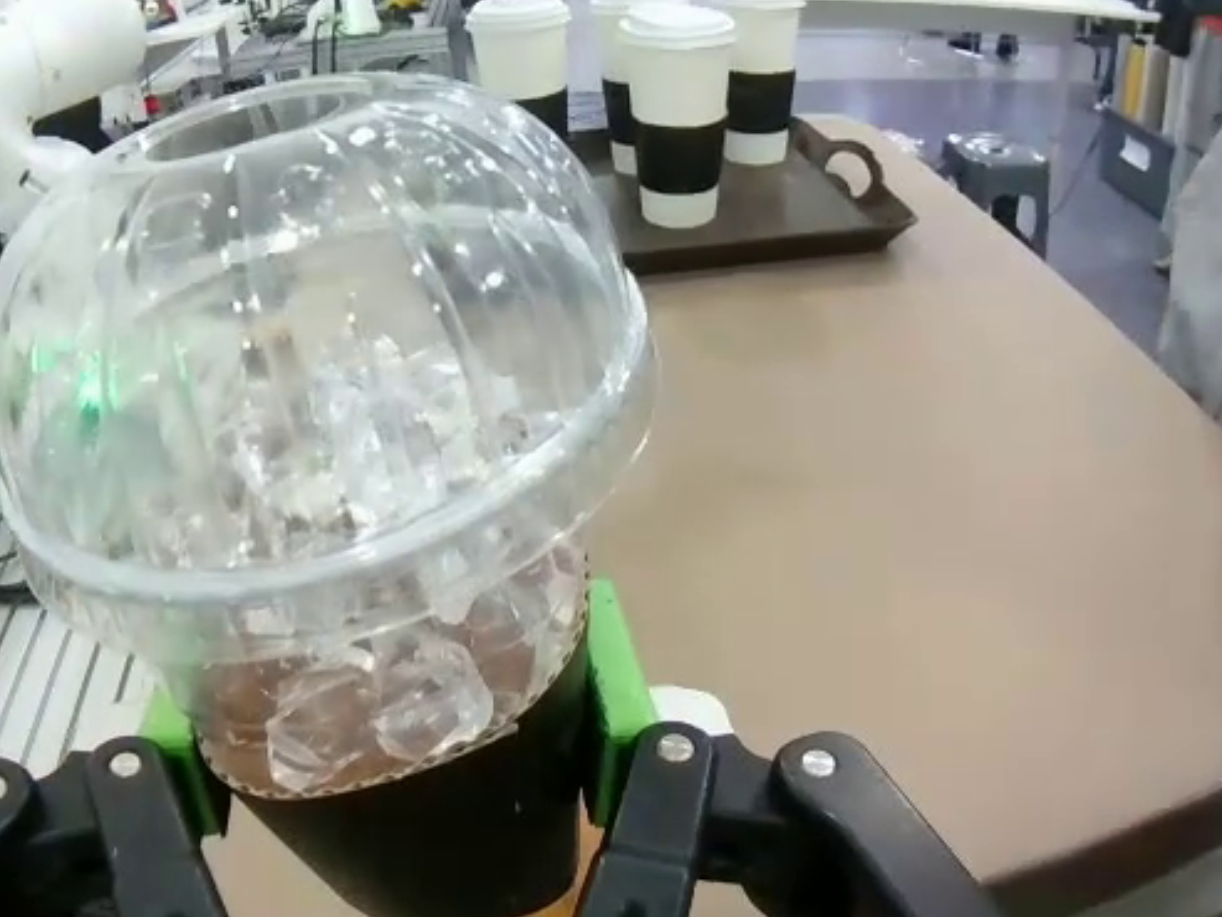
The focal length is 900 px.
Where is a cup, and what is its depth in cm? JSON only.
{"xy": [680, 45], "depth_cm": 61.3}
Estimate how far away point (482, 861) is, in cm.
12.0
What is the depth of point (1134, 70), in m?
2.662
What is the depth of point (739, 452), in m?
0.472
